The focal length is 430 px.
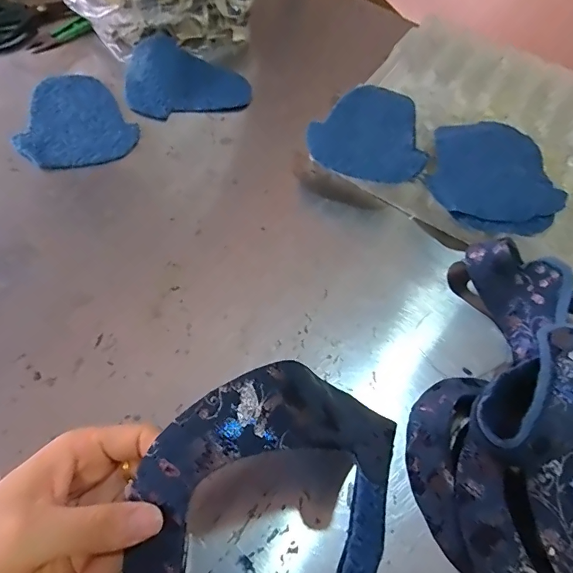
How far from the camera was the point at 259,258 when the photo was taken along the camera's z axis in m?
0.428

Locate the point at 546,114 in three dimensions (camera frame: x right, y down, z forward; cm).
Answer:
(34.5, -22.8, 56.8)

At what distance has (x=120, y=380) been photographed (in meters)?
0.348

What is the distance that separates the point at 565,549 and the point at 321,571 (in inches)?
6.16

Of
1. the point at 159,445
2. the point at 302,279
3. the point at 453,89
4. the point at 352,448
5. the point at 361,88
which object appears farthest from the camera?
the point at 453,89

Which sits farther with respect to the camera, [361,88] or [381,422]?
[361,88]

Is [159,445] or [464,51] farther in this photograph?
[464,51]

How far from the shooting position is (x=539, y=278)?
387 millimetres

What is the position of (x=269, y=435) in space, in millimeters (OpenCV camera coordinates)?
(-8, 74, 214)

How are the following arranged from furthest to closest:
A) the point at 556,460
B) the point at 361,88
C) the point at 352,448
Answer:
the point at 361,88 > the point at 556,460 > the point at 352,448

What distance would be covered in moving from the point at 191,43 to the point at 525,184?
0.483 m

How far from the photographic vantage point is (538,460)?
28.9 cm

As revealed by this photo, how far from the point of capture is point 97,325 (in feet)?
1.225

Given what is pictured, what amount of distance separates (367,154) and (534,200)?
7.22 inches

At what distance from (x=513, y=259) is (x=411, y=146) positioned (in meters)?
0.170

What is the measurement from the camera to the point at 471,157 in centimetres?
47.4

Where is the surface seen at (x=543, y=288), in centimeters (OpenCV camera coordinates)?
(23.0, 0.2, 38.4)

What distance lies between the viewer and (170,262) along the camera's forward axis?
1.360ft

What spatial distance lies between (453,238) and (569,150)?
224mm

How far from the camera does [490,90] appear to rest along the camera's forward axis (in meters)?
0.592

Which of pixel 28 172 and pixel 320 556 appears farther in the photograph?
pixel 28 172

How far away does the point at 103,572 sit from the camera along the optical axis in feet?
0.607

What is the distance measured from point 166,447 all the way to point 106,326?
0.650 feet
